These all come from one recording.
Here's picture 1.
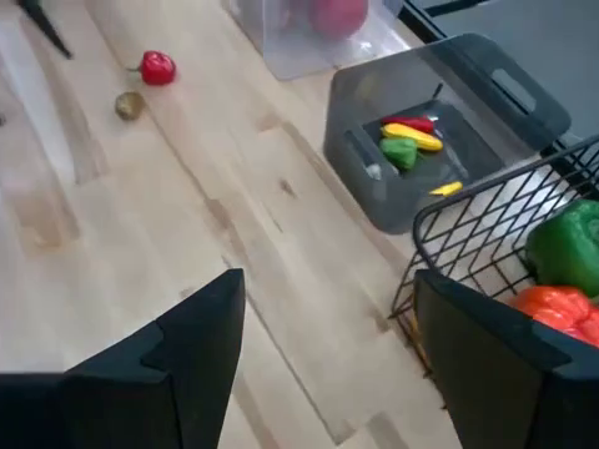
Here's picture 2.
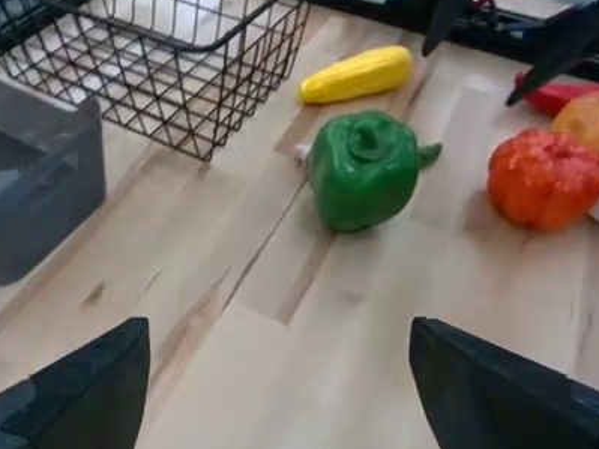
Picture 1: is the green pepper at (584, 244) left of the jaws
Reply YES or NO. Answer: NO
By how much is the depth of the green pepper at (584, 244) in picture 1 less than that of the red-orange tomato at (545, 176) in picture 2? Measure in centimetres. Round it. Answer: 5cm
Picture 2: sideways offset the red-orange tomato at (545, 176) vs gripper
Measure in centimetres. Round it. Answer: right 22cm
